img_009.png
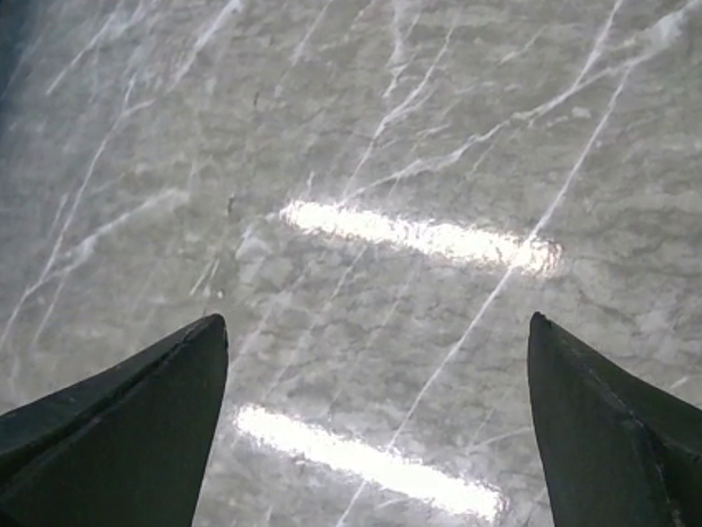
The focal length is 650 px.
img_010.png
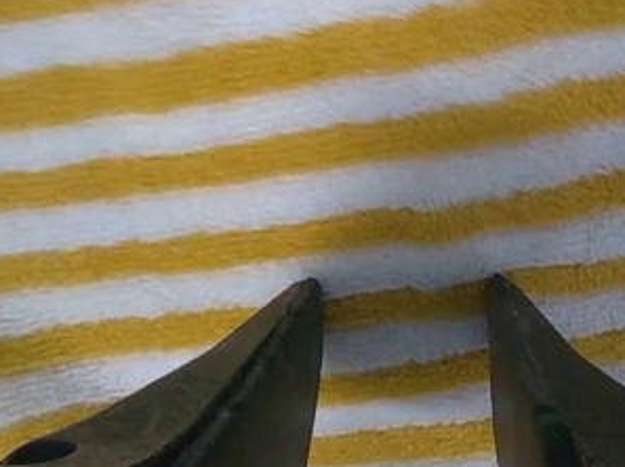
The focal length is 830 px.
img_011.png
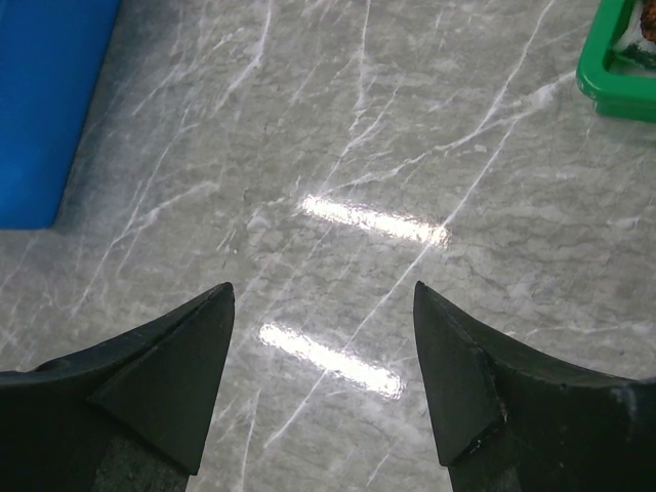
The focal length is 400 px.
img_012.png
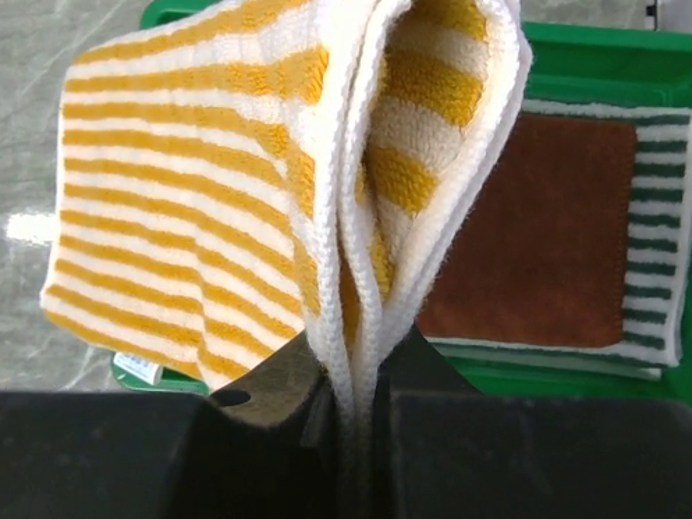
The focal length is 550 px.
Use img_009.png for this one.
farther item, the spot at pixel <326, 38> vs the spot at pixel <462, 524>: spot at pixel <326, 38>
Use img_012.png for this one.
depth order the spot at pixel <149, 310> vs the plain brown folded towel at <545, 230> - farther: plain brown folded towel at <545, 230>
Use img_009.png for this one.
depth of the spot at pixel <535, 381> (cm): 14
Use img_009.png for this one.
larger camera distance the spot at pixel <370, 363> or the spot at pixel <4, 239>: spot at pixel <4, 239>
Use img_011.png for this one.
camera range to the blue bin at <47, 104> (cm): 45
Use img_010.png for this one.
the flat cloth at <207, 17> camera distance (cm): 13
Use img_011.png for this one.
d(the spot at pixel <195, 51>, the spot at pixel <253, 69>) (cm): 9
